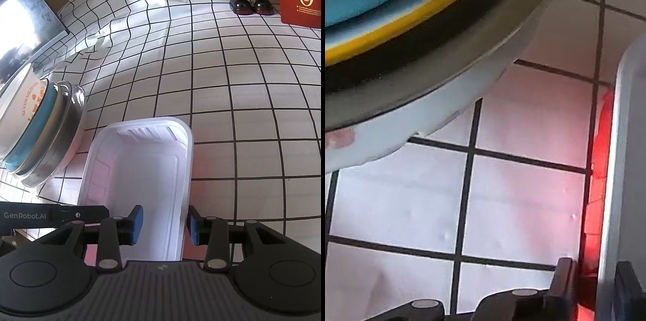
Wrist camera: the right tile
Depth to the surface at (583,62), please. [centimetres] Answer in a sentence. From the lens, the surface at (583,62) is about 19 centimetres away.
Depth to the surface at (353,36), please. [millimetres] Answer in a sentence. The surface at (353,36) sits 89 millimetres from the camera.
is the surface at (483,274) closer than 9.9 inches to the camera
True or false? true
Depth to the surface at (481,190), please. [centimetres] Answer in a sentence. The depth of the surface at (481,190) is 17 centimetres.
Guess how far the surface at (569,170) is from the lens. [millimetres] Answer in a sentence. Seen from the camera, the surface at (569,170) lies at a depth of 180 millimetres.
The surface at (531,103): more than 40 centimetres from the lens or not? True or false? false
